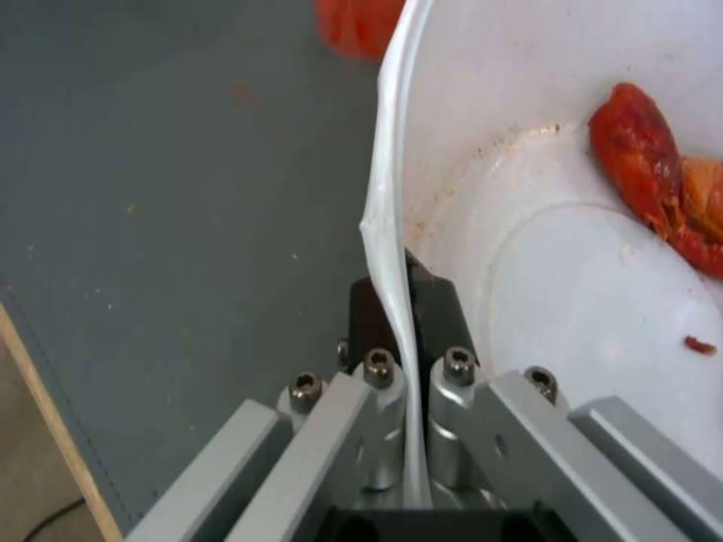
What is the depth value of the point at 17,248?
5.8 inches
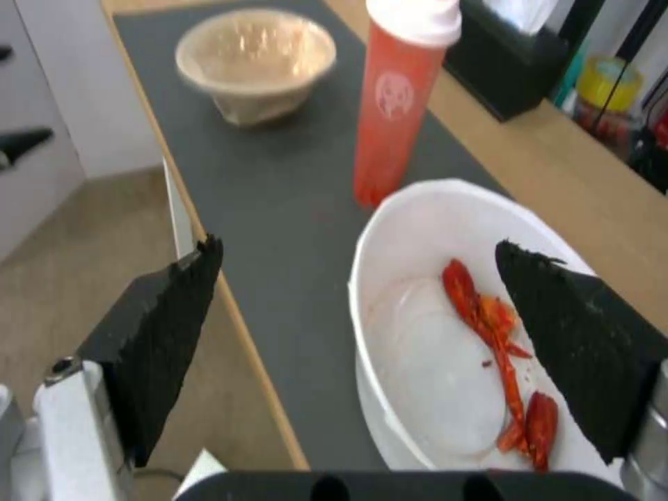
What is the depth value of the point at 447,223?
13.8 inches
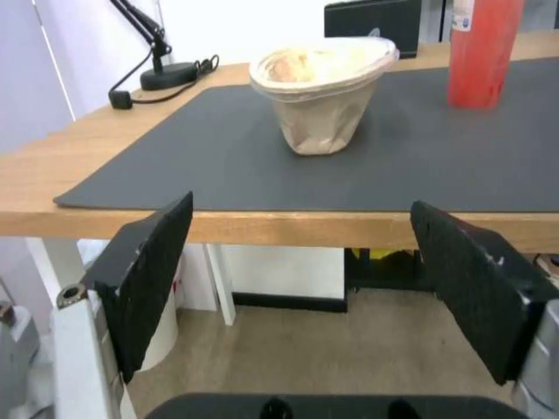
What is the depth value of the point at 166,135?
15.0 inches
